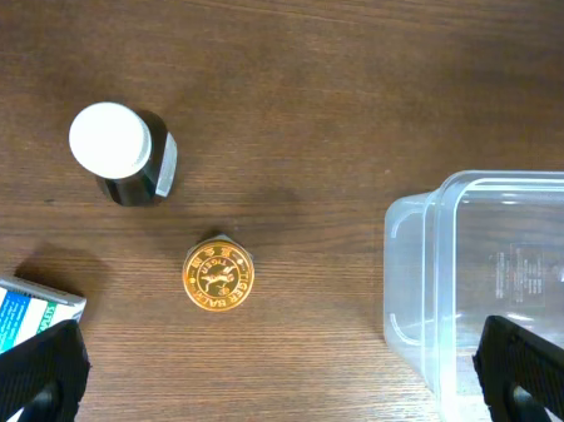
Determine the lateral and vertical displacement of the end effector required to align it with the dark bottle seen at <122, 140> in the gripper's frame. Left by 65 millimetres, up by 20 millimetres.
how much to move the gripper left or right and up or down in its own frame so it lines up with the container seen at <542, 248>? Right by 202 millimetres, down by 104 millimetres.
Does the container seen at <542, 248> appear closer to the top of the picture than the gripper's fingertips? Yes.
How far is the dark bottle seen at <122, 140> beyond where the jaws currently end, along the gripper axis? 87 millimetres.
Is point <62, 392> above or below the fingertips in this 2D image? Below.
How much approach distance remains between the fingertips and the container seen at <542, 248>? 197 millimetres.
